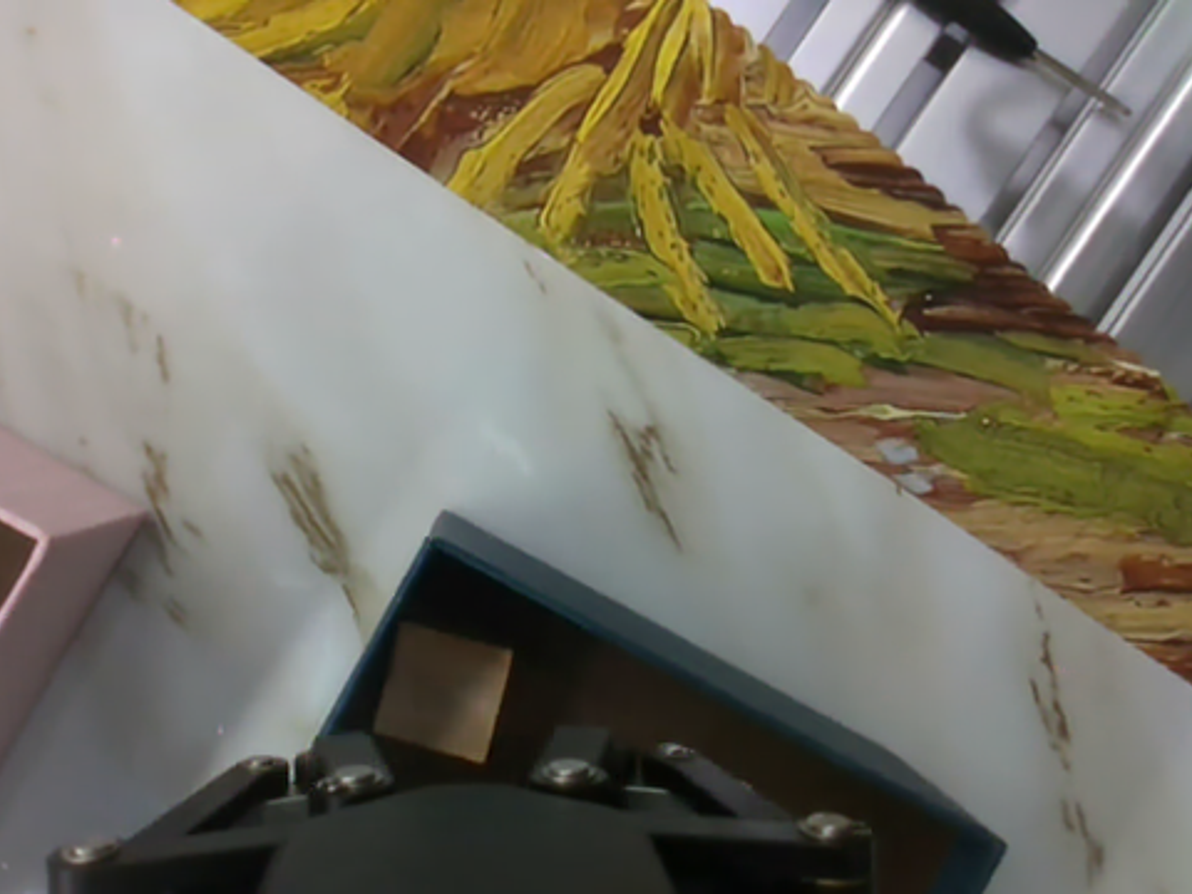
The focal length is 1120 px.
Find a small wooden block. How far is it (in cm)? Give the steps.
Location: (443, 691)
Opposite edges: (427, 749), (458, 636)
Span in the image = √((458 − 427)² + (749 − 636)²) = 117 px
Physical span ≈ 3.0 cm
Depth = focal length × physical span / span in the image = 1120 × 3.0 / 117 = 28.7 cm
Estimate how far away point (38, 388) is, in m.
0.321
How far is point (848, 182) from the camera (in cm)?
32.1
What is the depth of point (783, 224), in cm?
32.1
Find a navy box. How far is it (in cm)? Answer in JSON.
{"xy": [604, 671], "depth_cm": 32.1}
